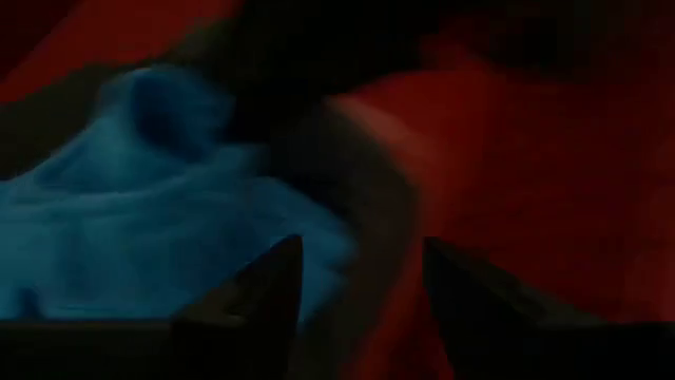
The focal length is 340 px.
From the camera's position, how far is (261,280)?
0.242 feet

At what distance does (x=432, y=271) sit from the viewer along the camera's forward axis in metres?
0.097

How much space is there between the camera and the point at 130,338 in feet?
0.113

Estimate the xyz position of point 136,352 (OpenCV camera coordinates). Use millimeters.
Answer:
(-21, 16, 35)

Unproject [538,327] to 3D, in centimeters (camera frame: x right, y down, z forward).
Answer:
(3.3, 2.2, 5.6)

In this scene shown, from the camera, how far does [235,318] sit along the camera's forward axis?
0.059 m

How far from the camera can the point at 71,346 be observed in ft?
0.113

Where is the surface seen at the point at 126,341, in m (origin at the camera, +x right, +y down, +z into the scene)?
(-0.022, 0.015, 0.034)

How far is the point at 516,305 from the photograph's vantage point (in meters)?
0.063

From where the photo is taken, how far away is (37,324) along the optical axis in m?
0.035

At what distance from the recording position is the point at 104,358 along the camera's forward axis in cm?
3.5

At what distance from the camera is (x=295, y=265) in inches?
3.53
